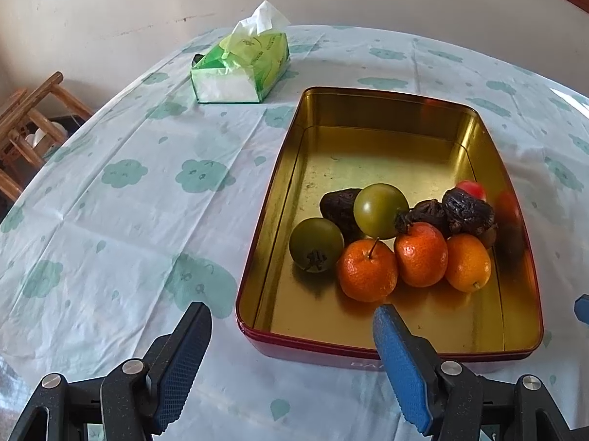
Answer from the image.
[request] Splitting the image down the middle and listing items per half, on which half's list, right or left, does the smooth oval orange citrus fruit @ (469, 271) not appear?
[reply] left
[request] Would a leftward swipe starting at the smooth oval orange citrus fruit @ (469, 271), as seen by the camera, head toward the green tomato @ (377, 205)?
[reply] yes
